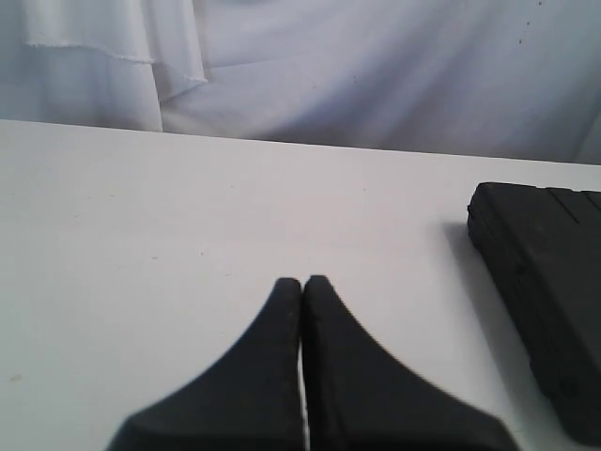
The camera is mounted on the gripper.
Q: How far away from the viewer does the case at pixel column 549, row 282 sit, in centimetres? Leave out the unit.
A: 34.1
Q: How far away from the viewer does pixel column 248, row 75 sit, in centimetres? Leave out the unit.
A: 83.0
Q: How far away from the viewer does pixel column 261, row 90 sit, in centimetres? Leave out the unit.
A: 84.0
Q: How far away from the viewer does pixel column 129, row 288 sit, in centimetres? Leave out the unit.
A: 39.5
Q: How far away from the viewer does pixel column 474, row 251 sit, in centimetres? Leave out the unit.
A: 46.7
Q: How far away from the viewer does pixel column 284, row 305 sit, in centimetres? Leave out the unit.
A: 9.8
